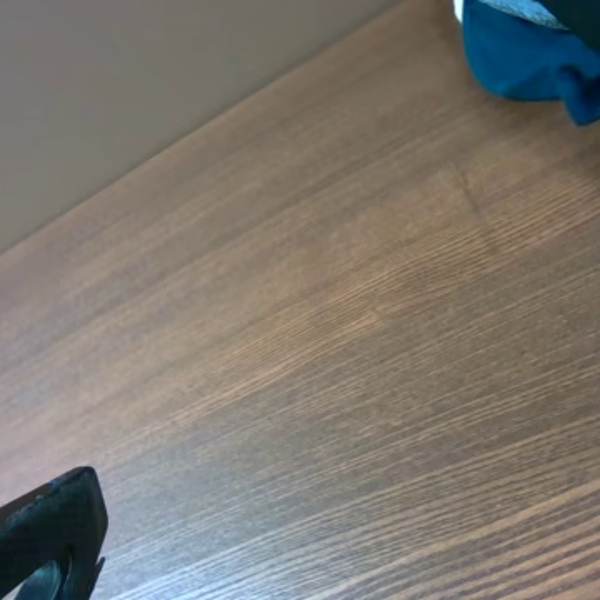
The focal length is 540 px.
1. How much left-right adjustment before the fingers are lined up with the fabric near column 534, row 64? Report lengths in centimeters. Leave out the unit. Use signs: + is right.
+9.9
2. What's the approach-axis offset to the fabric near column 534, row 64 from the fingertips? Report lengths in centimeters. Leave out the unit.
30.1
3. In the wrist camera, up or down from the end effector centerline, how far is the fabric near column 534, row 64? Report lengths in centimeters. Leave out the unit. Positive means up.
+6.5
